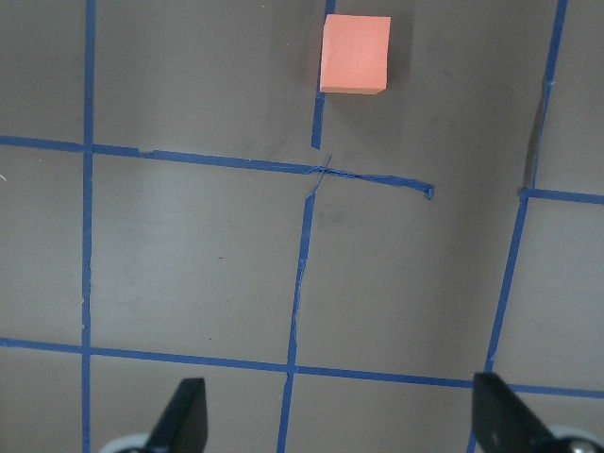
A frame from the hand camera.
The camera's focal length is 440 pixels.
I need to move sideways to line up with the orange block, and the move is 33 millimetres to the right.
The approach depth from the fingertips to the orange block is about 262 millimetres.
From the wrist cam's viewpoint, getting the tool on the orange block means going up.
